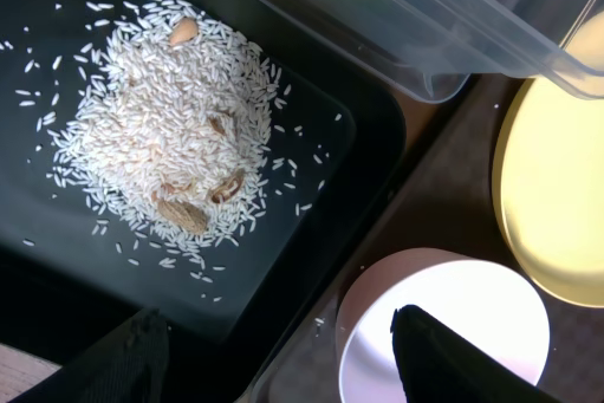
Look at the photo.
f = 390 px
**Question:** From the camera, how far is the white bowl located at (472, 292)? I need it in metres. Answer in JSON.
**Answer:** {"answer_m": 0.23}

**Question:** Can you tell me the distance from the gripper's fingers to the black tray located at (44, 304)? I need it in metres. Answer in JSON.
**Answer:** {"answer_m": 0.16}

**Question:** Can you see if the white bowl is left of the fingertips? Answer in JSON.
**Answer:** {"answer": false}

